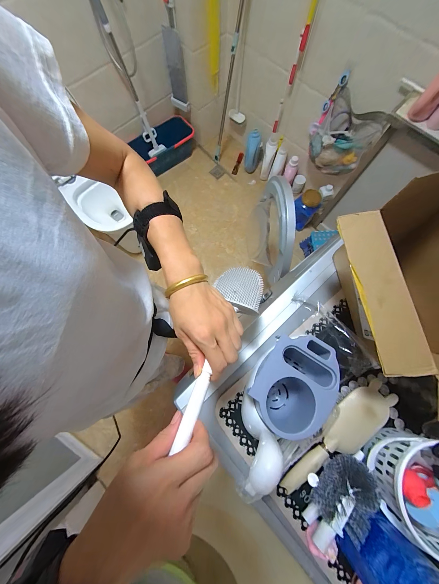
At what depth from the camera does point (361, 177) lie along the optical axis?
1190 mm

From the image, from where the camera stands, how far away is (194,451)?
19.0 centimetres

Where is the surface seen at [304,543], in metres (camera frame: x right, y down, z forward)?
(0.137, 0.407, 0.335)

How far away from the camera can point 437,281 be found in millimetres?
354

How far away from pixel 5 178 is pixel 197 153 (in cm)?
187.7

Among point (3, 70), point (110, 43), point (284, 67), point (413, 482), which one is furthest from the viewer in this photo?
point (284, 67)

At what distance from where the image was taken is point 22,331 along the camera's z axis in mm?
148

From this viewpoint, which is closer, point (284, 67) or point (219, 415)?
point (219, 415)

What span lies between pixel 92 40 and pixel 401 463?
1936 millimetres

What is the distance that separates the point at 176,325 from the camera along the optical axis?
260mm

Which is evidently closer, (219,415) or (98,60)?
(219,415)

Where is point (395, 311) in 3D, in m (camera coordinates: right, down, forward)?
(0.241, 0.026, 0.283)

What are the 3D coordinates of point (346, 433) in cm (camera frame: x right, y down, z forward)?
(21.5, 24.1, 35.2)

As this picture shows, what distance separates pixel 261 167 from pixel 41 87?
69.33 inches

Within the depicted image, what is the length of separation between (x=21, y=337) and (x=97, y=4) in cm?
157.6

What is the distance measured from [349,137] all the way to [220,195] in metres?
0.855

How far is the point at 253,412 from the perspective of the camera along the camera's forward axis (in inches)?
13.15

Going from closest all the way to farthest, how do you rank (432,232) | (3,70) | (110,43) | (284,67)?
(3,70), (432,232), (110,43), (284,67)

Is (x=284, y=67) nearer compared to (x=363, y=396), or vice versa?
(x=363, y=396)

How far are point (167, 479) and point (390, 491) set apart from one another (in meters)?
0.346

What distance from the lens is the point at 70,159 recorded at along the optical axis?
204 millimetres

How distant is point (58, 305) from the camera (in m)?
0.167

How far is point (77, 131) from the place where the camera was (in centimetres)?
19.6
